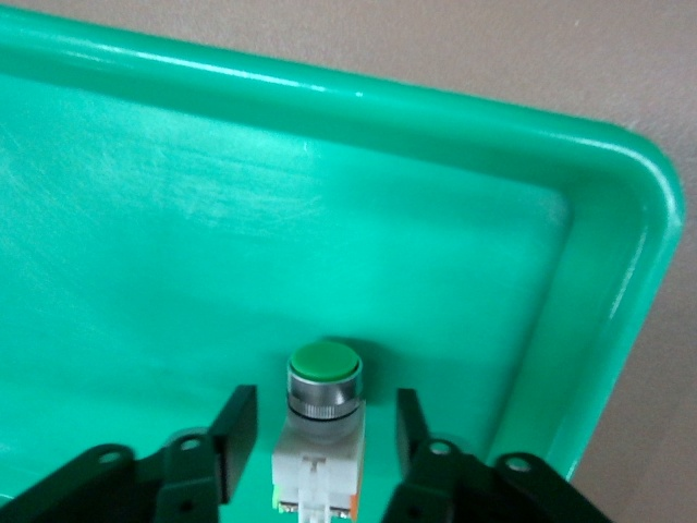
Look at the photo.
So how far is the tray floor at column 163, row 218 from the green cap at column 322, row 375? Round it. 3 in
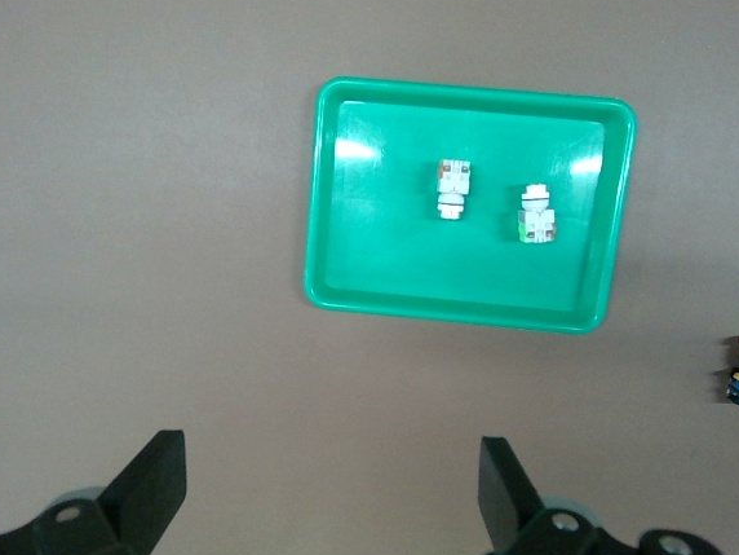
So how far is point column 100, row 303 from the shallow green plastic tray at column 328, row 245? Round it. 12 in
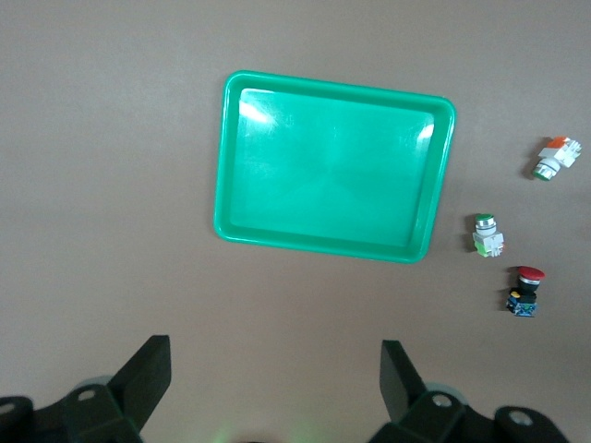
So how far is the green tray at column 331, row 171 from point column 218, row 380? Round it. 17 in
